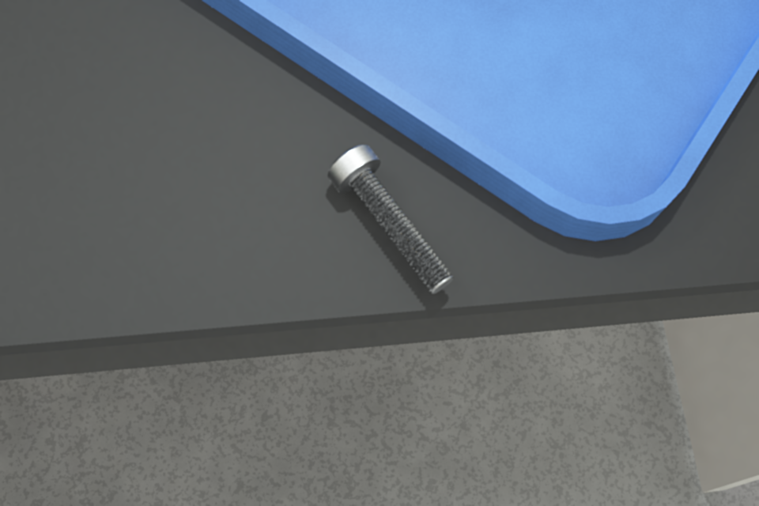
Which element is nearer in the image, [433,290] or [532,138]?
[433,290]

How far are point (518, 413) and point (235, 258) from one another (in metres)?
0.65

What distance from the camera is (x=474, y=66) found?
1.009 feet

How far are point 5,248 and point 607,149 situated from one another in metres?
0.18

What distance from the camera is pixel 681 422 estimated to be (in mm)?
908

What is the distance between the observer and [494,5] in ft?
1.04

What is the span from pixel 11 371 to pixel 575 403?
2.282ft

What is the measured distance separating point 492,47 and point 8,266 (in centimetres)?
16.1

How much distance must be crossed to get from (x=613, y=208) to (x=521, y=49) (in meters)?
0.06

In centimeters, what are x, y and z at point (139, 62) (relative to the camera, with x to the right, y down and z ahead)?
(-7.3, -5.8, 29.9)

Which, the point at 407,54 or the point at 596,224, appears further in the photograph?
the point at 407,54

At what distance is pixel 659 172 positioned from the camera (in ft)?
0.99

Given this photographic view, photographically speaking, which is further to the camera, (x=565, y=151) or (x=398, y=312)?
(x=565, y=151)

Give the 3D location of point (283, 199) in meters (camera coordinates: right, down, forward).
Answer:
(-0.028, -0.016, 0.287)

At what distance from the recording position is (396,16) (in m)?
0.31

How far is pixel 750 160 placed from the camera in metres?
0.31

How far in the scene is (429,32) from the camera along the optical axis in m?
0.31

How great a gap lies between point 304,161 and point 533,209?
2.74 inches

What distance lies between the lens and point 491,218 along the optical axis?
0.960 feet

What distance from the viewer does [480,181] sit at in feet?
0.96

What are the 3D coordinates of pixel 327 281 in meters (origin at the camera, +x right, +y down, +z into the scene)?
(-0.015, 0.008, 0.280)
